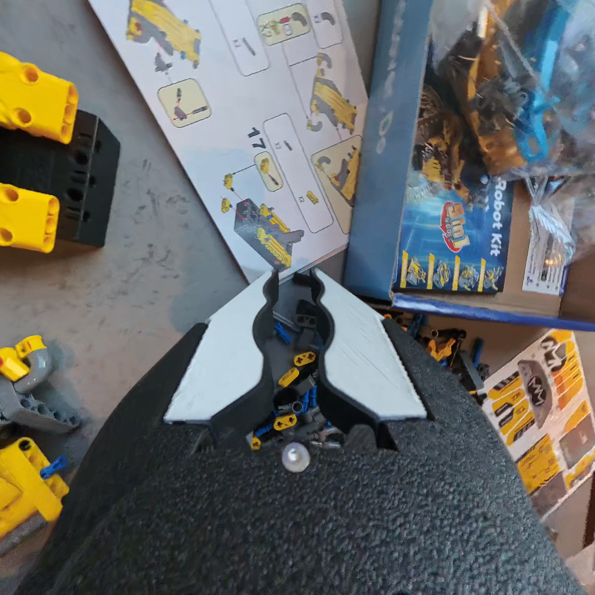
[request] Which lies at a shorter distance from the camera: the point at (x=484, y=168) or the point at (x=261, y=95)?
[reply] point at (x=261, y=95)
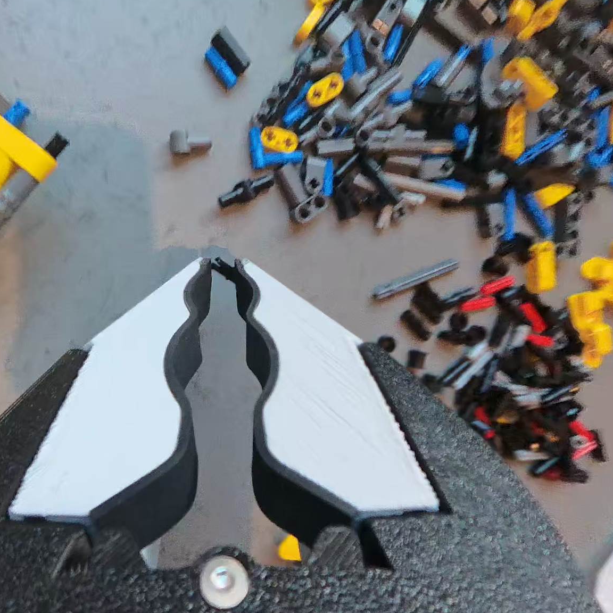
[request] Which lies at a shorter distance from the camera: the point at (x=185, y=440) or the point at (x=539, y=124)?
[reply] point at (x=185, y=440)
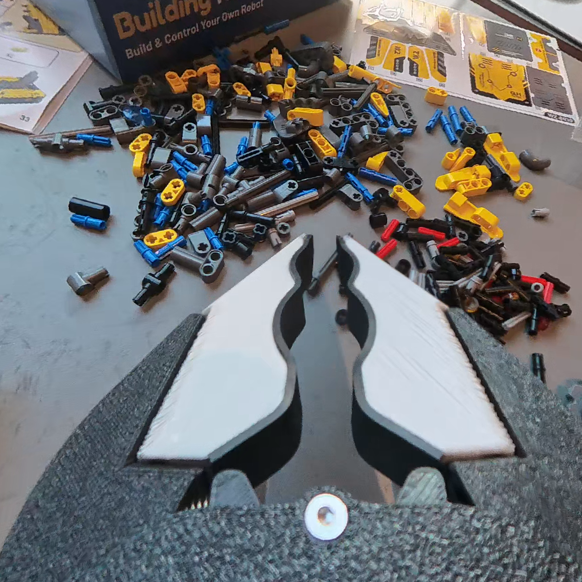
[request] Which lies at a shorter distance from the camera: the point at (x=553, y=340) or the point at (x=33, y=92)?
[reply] point at (x=553, y=340)
